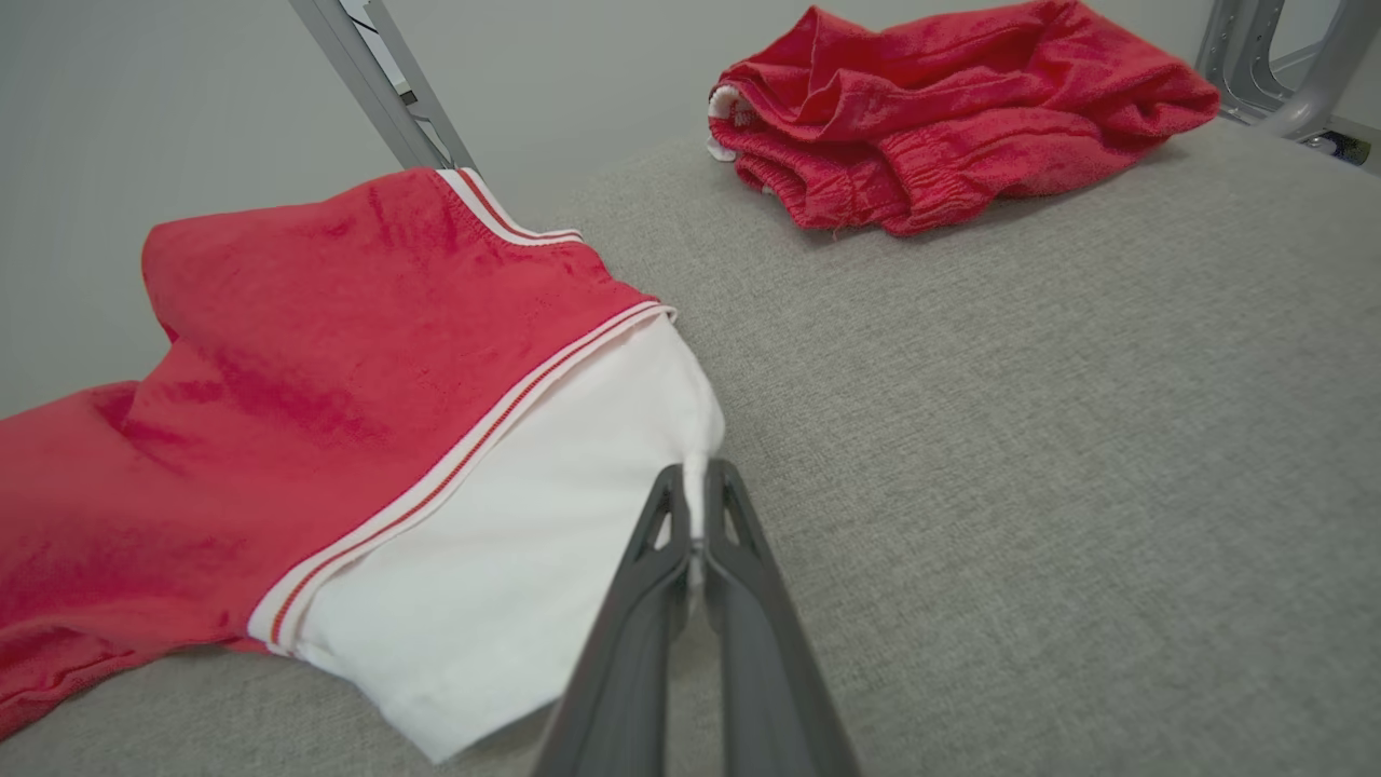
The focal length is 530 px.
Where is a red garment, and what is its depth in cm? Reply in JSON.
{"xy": [937, 114], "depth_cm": 17.9}
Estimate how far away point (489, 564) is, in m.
0.132
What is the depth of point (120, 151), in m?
0.470
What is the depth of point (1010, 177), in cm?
17.3
